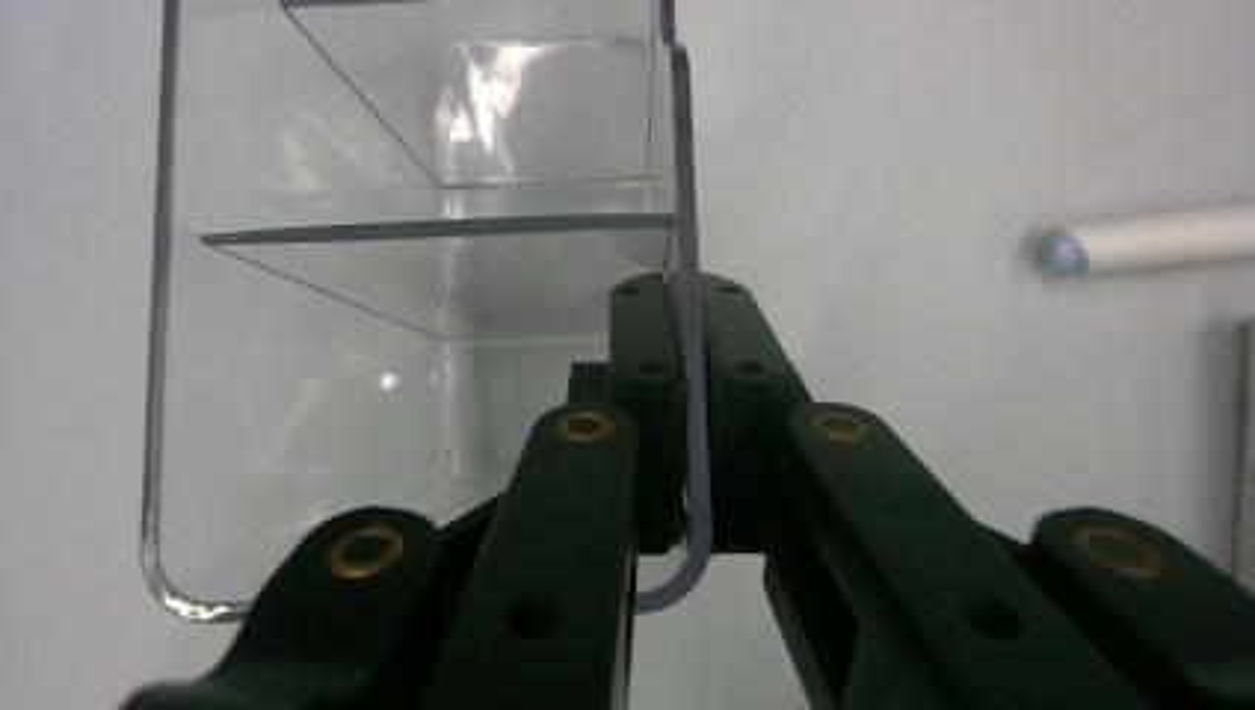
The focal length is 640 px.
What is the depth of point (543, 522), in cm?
6.3
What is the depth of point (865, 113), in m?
0.174
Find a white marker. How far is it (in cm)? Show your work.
Position in the image: (1209, 235)
Edge pixels: (1143, 216), (1149, 266)
Size in the image = √((1149 − 1143)² + (266 − 216)²) = 50 px
True size ≈ 1.3 cm
Distance from the camera = focal length × true size / size in the image = 640 × 1.3 / 50 = 16.6 cm
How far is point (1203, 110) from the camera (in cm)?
16.4
